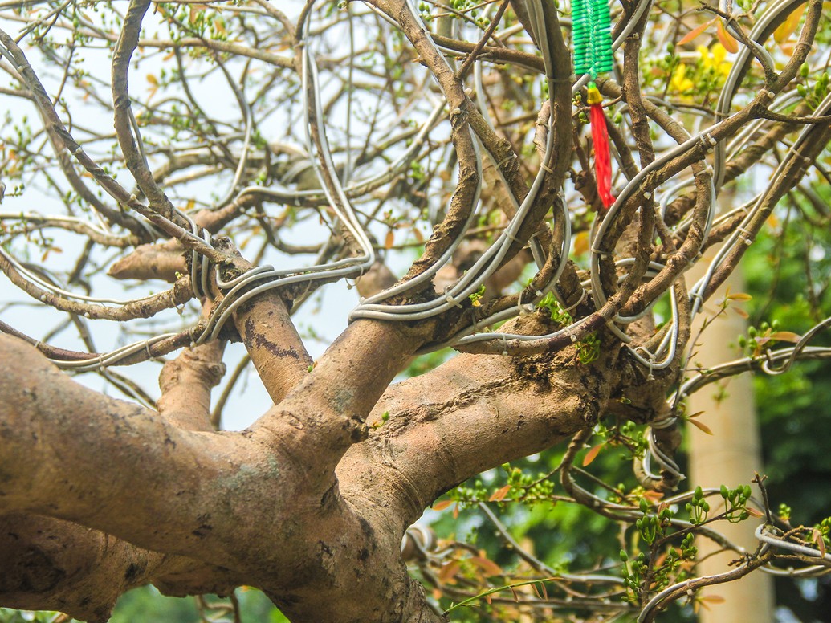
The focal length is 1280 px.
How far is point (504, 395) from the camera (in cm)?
105.8
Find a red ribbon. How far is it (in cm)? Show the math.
Location: (600, 154)
Endpoints: (596, 104), (607, 207)
Size in the image = sqrt((607 - 596)^2 + (207 - 104)^2) = 104 px
Actual size: about 7.5 cm
Depth = focal length * actual size / size in the image = 1280 * 7.5 / 104 = 92.3 cm
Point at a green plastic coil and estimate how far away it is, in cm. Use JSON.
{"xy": [591, 33], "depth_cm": 94.0}
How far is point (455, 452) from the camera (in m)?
1.035
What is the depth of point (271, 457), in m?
0.878
